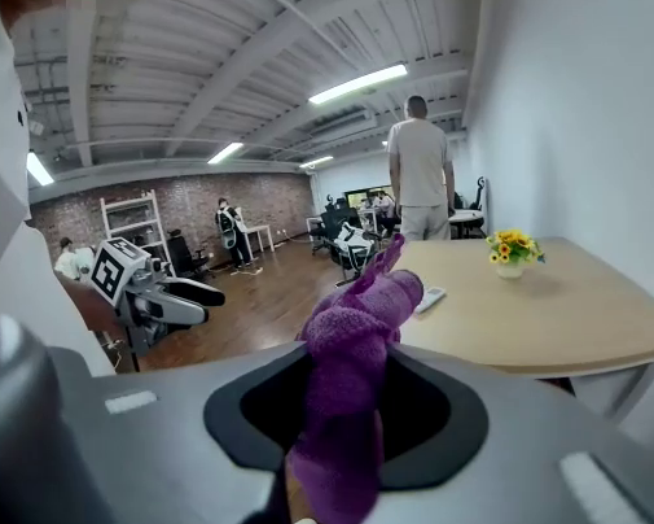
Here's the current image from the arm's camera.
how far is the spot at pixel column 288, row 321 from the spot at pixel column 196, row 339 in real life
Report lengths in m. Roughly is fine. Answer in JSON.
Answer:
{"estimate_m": 1.1}
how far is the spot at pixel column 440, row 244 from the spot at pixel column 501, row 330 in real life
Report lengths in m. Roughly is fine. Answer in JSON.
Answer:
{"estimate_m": 0.8}
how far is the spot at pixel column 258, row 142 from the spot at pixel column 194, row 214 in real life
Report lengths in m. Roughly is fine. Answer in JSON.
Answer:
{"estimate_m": 2.1}
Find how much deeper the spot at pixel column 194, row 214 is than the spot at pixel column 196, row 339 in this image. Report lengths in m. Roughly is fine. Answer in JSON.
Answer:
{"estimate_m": 1.9}
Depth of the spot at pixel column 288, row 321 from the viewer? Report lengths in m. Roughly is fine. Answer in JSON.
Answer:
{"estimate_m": 2.0}
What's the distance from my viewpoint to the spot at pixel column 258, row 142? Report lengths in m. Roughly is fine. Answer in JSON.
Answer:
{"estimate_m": 3.6}
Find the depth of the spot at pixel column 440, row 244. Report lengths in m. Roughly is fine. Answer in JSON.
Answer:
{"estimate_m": 1.0}
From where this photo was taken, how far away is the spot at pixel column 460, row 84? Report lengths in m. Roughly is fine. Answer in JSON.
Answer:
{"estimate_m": 2.1}
